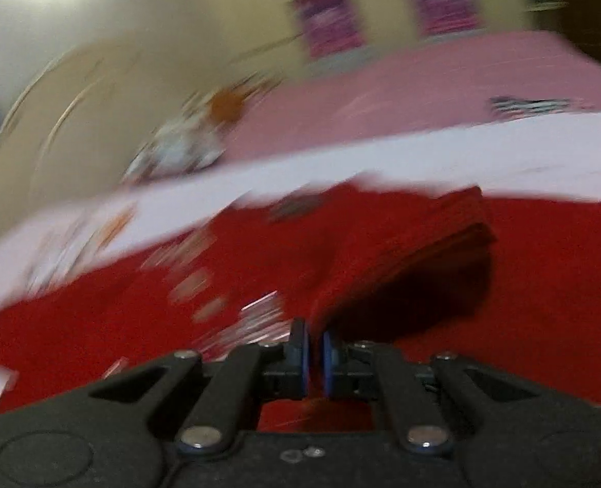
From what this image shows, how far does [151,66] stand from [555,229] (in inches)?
83.76

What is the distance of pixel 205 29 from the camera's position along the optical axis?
7.606 ft

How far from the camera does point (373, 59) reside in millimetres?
2339

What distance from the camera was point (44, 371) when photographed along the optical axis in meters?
0.284

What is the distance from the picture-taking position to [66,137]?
1.343m

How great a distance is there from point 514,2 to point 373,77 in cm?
140.3

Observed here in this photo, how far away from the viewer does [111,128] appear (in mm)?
1574

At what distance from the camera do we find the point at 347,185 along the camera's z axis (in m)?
0.319

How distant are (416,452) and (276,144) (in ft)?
4.495

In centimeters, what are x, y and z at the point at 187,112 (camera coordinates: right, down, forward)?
(-61.7, -70.8, 193.9)

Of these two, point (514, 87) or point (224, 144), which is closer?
point (514, 87)

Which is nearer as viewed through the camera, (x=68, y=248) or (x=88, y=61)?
(x=68, y=248)

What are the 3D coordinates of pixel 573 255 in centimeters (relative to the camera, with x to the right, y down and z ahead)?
(15.5, 0.7, 17.8)

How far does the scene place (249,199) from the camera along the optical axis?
37.9cm

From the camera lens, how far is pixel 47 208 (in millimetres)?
1251

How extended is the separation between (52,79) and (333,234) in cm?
162.1

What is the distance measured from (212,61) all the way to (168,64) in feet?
1.607

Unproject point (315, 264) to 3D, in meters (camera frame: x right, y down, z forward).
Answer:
(0.010, 0.014, 0.260)

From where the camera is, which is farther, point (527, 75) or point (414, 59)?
point (414, 59)

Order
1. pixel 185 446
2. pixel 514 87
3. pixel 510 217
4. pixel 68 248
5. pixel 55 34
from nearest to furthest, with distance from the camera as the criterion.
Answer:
pixel 185 446, pixel 510 217, pixel 68 248, pixel 514 87, pixel 55 34

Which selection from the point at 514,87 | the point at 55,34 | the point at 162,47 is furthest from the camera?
the point at 162,47

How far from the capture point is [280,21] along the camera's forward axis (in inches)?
90.35

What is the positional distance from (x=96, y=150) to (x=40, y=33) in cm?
63.0
